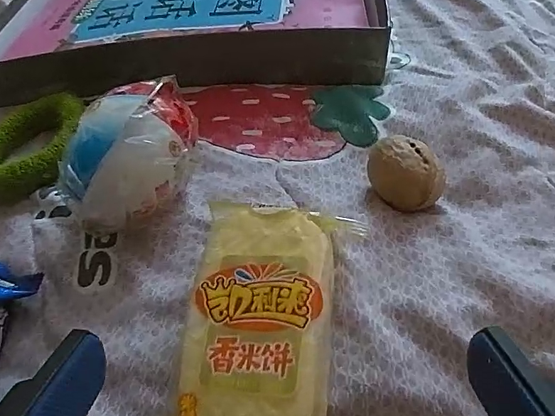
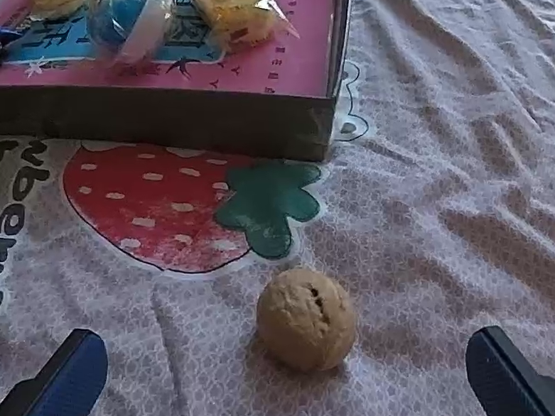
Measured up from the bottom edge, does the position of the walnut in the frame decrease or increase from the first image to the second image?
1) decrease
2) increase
1)
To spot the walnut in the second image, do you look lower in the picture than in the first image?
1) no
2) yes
2)
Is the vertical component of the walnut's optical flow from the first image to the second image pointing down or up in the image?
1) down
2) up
1)
